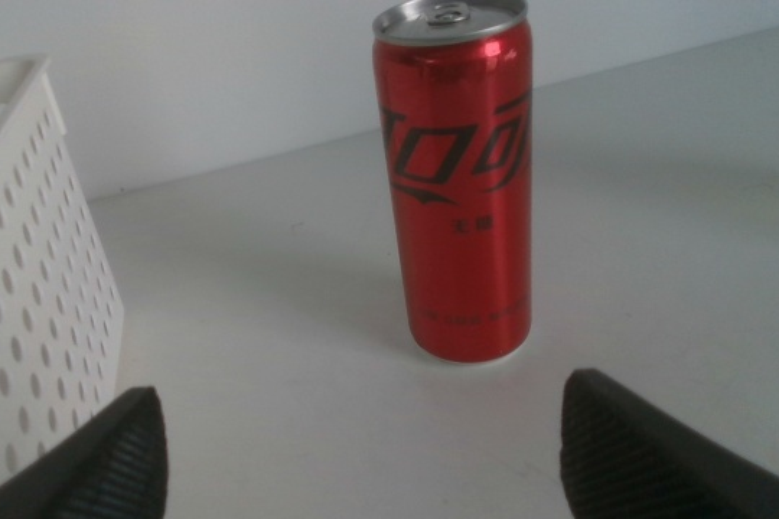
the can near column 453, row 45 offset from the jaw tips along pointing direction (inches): 4.5
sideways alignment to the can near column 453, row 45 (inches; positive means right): 1.2
